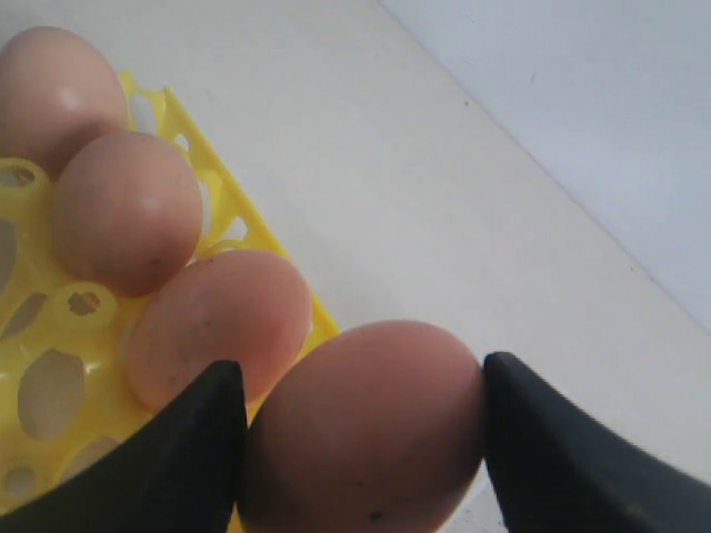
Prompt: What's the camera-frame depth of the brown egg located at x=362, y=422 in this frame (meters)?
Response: 0.098

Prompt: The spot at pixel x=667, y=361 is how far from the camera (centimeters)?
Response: 32.8

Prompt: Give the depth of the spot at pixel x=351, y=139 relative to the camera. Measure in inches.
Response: 12.8

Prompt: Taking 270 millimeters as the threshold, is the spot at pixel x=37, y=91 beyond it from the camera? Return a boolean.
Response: False

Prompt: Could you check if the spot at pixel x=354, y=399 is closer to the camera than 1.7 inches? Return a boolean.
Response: False

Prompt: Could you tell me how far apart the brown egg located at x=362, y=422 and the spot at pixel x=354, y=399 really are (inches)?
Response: 0.2

